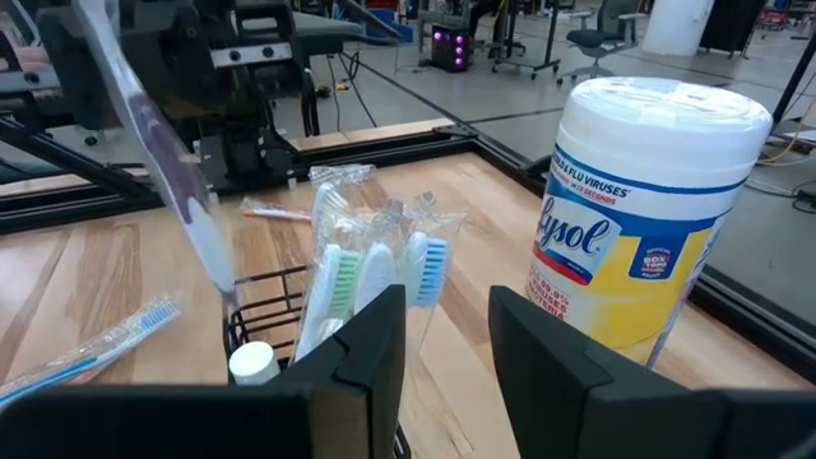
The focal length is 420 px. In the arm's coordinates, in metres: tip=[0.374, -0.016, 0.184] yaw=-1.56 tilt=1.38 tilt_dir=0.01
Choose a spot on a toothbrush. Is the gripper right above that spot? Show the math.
Toothbrush: pixel (423, 269)
Where the gripper would land: below the image
Offset right in the image ~ -0.005 m
Offset up in the image ~ 0.042 m
Image right, in the arm's axes = (cos(yaw), sin(yaw)) = (cos(-1.56), sin(-1.56)) = (0.011, -1.000)
Image up, in the arm's axes = (-sin(yaw), cos(yaw)) = (1.000, 0.011)
Move = offset right * image right + offset up * image up = -0.005 * (0.011, -1.000) + 0.042 * (1.000, 0.011) = (0.042, 0.005) m
Goal = tip + move = (0.374, -0.016) + (0.042, 0.005) = (0.416, -0.011) m
Length of the move = sqrt(0.042**2 + 0.005**2) = 0.042 m
Lined up (within 0.02 m)? 0.042 >= 0.02, so no
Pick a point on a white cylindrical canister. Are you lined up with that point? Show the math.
White cylindrical canister: pixel (661, 139)
Where the gripper would land: below the image
Offset right in the image ~ 0.116 m
Offset up in the image ~ 0.116 m
Image right, in the arm's axes = (cos(yaw), sin(yaw)) = (cos(-1.56), sin(-1.56)) = (0.011, -1.000)
Image up, in the arm's axes = (-sin(yaw), cos(yaw)) = (1.000, 0.011)
Move = offset right * image right + offset up * image up = 0.116 * (0.011, -1.000) + 0.116 * (1.000, 0.011) = (0.117, -0.115) m
Goal = tip + move = (0.374, -0.016) + (0.117, -0.115) = (0.491, -0.131) m
Length of the move = sqrt(0.117**2 + (-0.115)**2) = 0.164 m
Lined up (within 0.02 m)? 0.164 >= 0.02, so no
